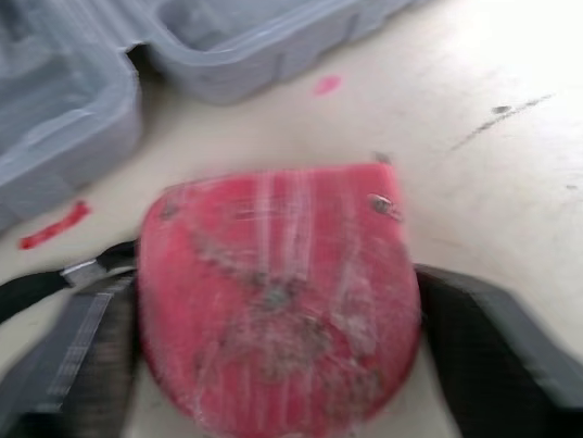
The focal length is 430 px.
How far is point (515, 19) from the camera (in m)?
0.124
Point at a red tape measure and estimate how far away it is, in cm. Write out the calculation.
Position in the image: (279, 298)
Opposite edges: (140, 318), (418, 295)
Size in the image = √((418 - 140)² + (318 - 295)²) = 279 px
Actual size ≈ 5.6 cm
Depth = focal length · actual size / size in the image = 430 · 5.6 / 279 = 8.6 cm
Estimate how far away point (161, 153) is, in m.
0.111
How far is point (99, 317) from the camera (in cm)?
7.3
